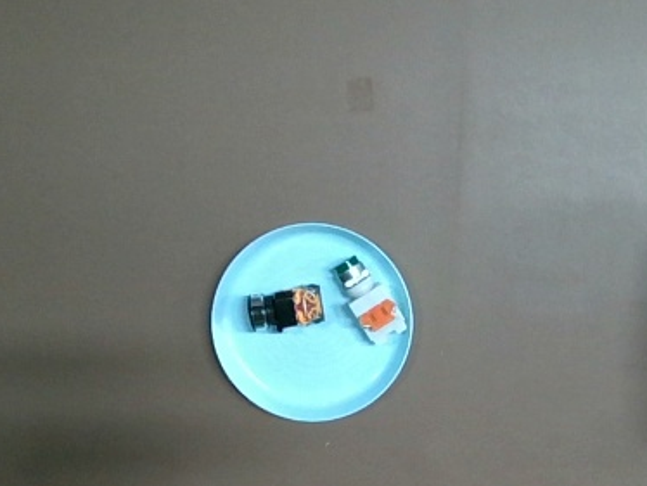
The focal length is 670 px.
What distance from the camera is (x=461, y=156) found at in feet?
2.04

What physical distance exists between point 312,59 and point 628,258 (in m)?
0.35

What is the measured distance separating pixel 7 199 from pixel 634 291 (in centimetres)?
58.9

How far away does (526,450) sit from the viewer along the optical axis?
2.052ft

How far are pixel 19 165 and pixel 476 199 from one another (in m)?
0.42

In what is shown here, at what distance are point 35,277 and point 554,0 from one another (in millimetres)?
539

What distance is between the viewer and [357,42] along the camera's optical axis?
2.035 feet

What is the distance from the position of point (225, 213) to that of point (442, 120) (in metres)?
0.22

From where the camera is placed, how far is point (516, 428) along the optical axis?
62.5 cm

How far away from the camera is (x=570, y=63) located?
614 millimetres

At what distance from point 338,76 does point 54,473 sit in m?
0.46

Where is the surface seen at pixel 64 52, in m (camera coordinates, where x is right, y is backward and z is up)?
(-0.229, -0.628, 0.168)

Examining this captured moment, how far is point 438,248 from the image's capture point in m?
0.62

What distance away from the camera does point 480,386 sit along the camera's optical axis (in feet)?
2.05

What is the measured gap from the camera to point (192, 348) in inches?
24.98

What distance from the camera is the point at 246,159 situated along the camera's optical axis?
62.7 centimetres

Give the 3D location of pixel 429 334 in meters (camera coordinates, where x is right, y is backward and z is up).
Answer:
(0.101, -0.626, -0.087)

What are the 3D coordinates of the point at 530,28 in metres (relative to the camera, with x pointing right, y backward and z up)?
(0.189, -0.614, 0.195)
